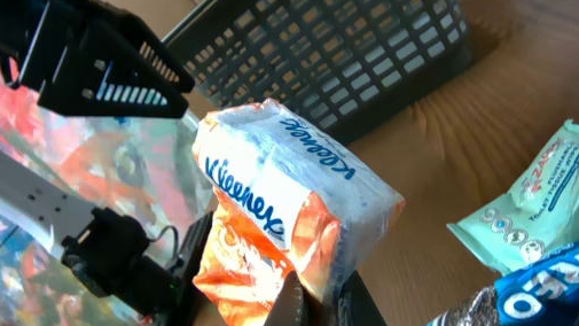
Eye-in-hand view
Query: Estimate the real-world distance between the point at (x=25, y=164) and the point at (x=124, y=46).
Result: 110.9 cm
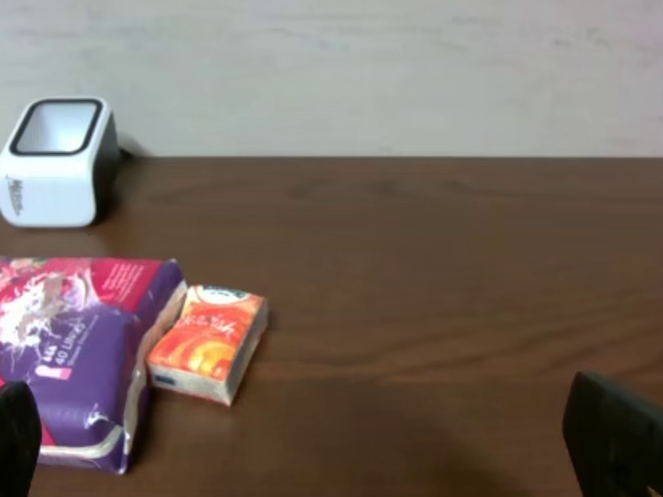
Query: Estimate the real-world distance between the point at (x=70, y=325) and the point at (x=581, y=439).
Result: 24.7 cm
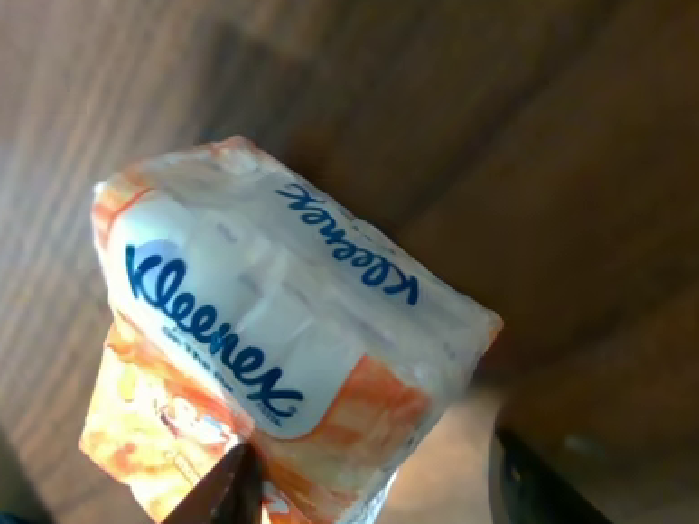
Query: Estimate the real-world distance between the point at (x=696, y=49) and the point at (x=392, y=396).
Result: 5.3 cm
